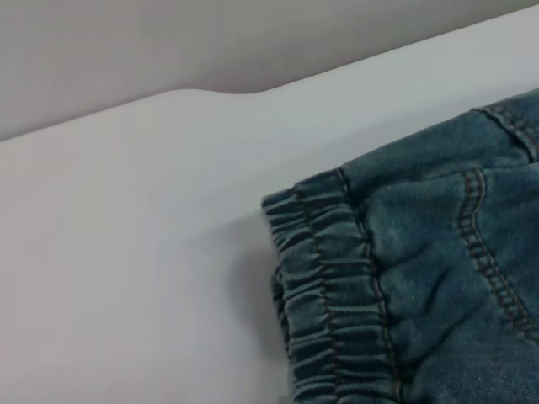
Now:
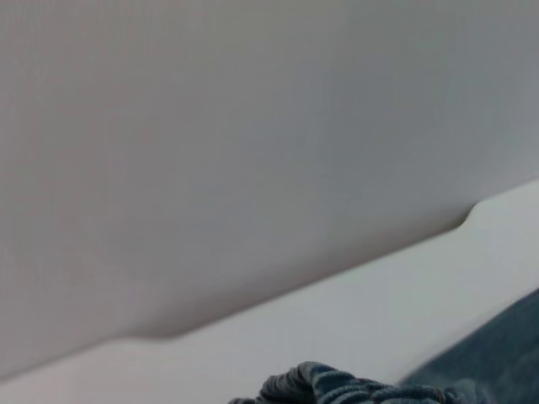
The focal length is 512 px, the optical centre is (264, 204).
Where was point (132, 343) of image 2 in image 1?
[204, 85]
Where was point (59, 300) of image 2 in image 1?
out of view
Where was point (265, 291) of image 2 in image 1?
[391, 26]
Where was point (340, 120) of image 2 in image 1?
out of view
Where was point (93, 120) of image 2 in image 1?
out of view
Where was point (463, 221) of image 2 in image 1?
out of view
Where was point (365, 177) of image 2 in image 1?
out of view
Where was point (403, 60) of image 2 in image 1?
out of view
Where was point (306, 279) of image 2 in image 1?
[451, 11]
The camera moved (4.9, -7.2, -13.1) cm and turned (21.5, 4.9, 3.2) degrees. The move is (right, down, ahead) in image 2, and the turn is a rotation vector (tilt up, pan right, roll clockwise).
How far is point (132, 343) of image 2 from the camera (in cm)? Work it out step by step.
In image 1: (204, 85)
Lens distortion: small
Without the rotation = (204, 85) rotated by (-21.5, -4.9, -3.2) degrees = (159, 284)
Parallax in y = 284 - 343 = -59 px
Pixels from centre = 284 - 204 = 80 px
Depth = (focal length * move down - pixels from centre * move ahead) / parallax = (512 * (-7.2) - 80 * (-13.1)) / (-59) = (-3686.4 - (-1048)) / (-59) = -2638.4 / (-59) = 44.7 cm
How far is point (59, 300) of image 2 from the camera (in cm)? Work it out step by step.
In image 1: out of view, so can't triangulate
Depth ~ 40.3 cm
